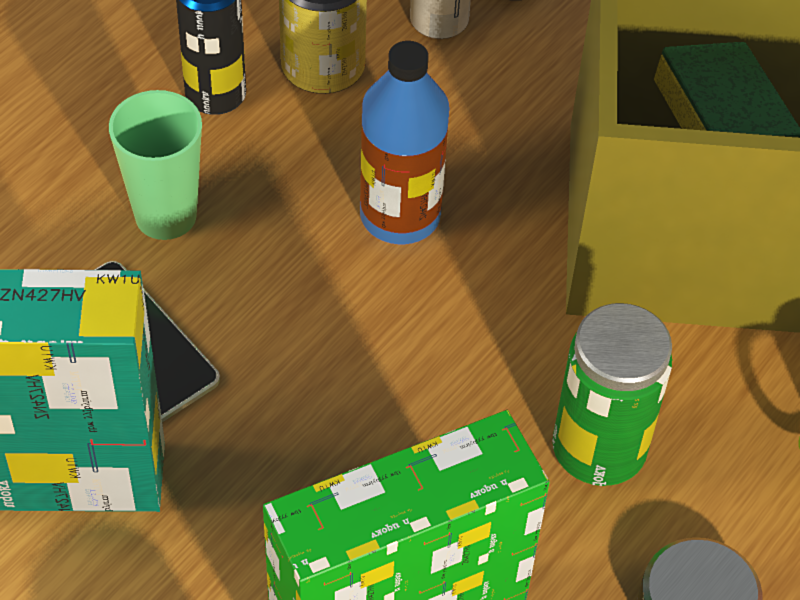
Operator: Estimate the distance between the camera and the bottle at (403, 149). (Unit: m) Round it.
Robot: 1.4
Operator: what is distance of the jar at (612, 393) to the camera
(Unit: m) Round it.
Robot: 1.3
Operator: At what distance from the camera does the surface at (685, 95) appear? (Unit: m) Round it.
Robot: 1.4
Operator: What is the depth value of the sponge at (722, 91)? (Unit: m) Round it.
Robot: 1.4
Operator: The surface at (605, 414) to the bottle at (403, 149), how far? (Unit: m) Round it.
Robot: 0.3
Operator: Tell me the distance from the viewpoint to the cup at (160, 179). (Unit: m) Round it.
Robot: 1.4
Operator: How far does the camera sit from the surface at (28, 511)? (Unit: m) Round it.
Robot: 1.4
